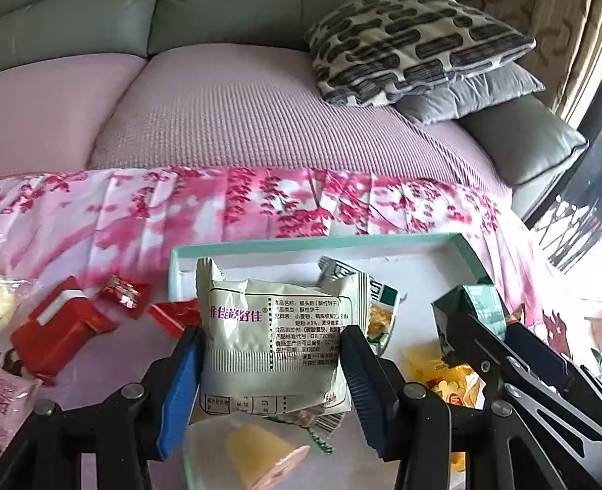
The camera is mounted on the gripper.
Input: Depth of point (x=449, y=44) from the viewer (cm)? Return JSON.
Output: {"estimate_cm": 39.9}
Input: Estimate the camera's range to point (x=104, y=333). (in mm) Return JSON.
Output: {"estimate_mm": 186}
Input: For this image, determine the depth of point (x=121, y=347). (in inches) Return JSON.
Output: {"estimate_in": 7.2}
